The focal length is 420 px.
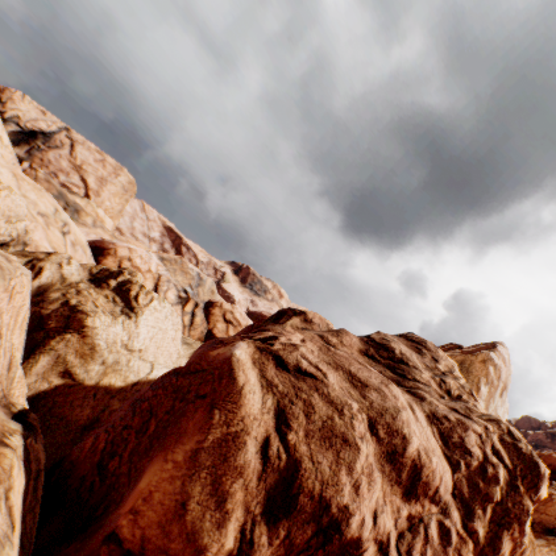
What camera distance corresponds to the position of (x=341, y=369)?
560 inches

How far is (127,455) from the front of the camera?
1130cm

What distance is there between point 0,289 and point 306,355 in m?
8.89

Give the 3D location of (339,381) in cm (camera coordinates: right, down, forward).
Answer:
(206, 347, 1344)

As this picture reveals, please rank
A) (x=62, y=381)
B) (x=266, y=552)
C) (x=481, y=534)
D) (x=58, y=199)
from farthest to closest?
(x=58, y=199), (x=62, y=381), (x=481, y=534), (x=266, y=552)

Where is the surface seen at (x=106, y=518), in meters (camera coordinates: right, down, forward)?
(-3.91, 5.57, 9.61)

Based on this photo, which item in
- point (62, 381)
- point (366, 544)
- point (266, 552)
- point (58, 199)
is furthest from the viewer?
point (58, 199)

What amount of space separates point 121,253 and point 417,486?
37.4 meters

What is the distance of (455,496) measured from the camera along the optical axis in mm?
12870

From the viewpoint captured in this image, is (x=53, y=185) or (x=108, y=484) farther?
(x=53, y=185)

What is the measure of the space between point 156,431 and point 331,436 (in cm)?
471

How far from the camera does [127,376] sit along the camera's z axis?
840 inches

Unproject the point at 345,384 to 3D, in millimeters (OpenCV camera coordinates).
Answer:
(2283, 3573, 13474)

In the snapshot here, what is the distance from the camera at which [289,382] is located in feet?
40.6

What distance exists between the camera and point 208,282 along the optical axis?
5550 cm

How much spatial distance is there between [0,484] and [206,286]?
47.5 m

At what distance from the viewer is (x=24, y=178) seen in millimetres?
35349

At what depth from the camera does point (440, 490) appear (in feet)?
41.0

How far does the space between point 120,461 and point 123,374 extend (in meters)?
10.5

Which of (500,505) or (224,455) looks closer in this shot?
(224,455)

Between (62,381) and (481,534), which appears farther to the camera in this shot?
(62,381)

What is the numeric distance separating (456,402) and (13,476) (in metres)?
15.6

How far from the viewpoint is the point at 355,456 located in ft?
35.9
